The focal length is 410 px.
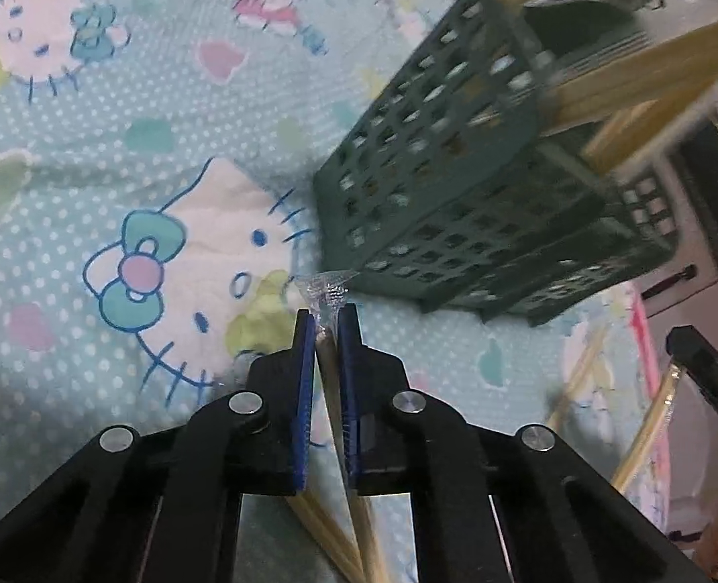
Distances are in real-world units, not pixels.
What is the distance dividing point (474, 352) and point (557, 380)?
0.093 meters

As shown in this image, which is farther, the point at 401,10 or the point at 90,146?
the point at 401,10

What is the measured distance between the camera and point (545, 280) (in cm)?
20.3

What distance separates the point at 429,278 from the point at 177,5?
0.209 meters

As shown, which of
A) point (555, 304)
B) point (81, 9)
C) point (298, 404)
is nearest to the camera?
point (298, 404)

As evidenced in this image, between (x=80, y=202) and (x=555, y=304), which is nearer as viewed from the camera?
(x=80, y=202)

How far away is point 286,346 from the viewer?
0.502ft

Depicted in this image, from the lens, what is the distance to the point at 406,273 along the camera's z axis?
6.84 inches

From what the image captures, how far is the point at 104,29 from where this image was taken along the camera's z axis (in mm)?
146

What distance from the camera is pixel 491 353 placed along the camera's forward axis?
226 millimetres

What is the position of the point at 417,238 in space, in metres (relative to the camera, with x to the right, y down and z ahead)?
(0.020, -0.018, 0.142)

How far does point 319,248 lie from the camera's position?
18.1 cm

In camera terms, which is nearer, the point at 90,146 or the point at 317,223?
the point at 90,146

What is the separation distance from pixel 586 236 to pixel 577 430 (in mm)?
166

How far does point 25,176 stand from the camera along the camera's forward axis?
10.8cm

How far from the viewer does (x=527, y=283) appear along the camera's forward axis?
0.206 meters

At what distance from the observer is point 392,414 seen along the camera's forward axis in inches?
3.15

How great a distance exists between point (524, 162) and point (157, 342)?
0.125 meters

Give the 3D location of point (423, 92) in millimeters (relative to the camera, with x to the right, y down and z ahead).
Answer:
(25, -71, 136)

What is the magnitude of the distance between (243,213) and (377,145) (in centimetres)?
6.1

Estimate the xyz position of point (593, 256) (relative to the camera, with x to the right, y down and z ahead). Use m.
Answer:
(0.115, -0.013, 0.180)

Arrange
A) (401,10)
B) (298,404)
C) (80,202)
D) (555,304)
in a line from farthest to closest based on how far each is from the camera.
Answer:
(401,10) > (555,304) > (80,202) > (298,404)

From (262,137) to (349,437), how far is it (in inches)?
6.02
